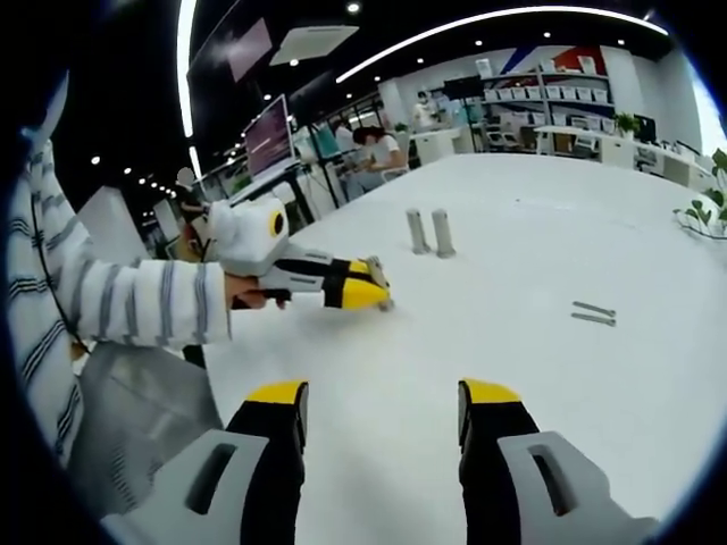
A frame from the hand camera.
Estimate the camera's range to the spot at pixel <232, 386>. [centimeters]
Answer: About 22.6 centimeters.
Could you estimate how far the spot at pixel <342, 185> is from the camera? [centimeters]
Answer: It's roughly 216.7 centimeters from the lens.
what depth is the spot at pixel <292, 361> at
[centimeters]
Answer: It's 24.0 centimeters away.
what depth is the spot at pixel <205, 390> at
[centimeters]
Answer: Depth: 23.0 centimeters.
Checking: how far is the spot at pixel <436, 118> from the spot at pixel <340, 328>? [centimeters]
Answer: Best guess: 498.4 centimeters.
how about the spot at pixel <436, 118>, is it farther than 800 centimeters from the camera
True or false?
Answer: False.
